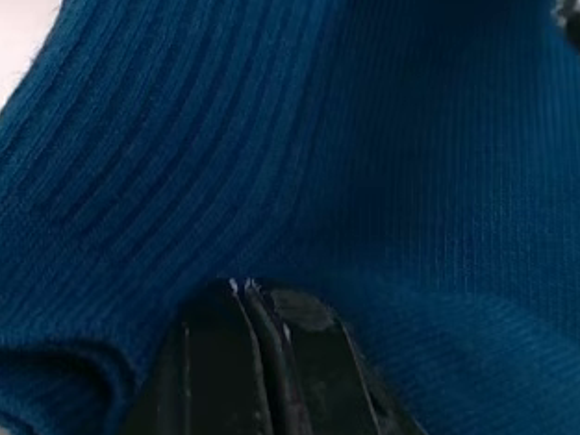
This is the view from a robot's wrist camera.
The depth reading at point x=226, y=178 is 100 millimeters.
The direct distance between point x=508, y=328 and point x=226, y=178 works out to 41 millimeters.
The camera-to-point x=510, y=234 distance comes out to 108 millimeters.
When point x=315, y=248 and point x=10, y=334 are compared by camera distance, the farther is point x=315, y=248.
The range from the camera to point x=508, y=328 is 95 millimeters.
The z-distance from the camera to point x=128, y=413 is 69 millimeters.
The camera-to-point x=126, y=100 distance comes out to 94 millimeters.
